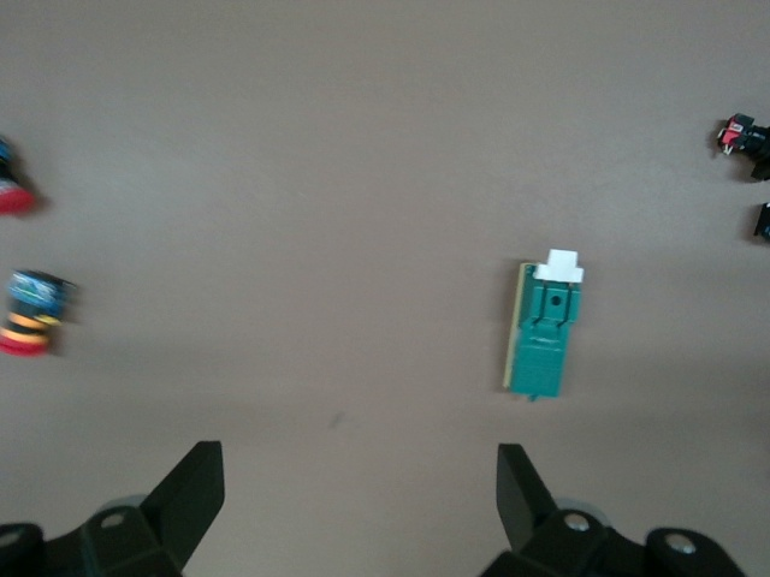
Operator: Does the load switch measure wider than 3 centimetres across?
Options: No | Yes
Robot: Yes
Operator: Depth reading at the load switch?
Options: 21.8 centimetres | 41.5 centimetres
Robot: 41.5 centimetres
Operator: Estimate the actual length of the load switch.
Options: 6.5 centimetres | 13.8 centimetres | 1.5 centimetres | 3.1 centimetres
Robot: 13.8 centimetres
